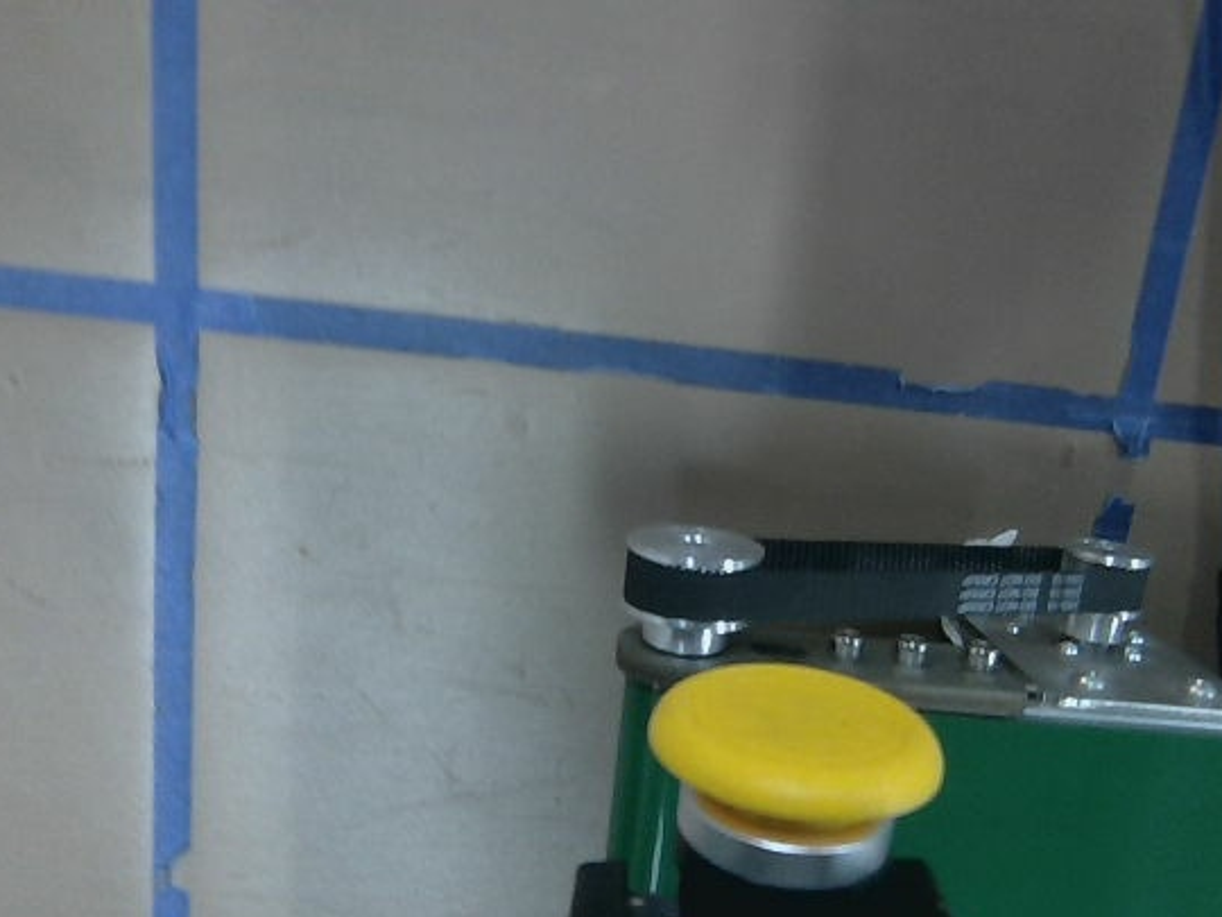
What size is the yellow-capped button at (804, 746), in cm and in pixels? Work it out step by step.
Actual size ≈ 4.0 cm
Edge pixels: (651, 716), (940, 774)
Apparent size = √((940 - 651)² + (774 - 716)²) = 295 px
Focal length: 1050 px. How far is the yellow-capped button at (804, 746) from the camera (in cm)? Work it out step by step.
Distance = focal length × actual size / apparent size = 1050 × 4.0 / 295 = 14.2 cm
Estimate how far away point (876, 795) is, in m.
0.137
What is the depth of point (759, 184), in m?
0.251
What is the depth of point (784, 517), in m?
0.274
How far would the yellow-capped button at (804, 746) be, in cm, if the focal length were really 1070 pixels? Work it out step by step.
Distance = focal length × actual size / apparent size = 1070 × 4.0 / 295 = 14.5 cm
